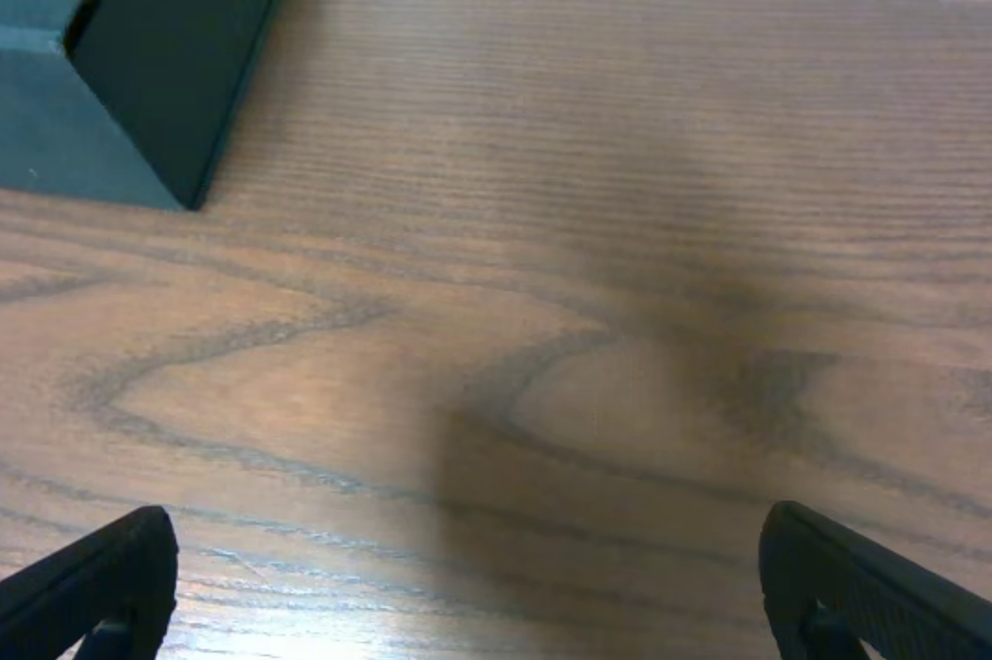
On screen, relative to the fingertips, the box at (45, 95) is higher.
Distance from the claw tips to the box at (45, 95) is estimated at 7 inches.
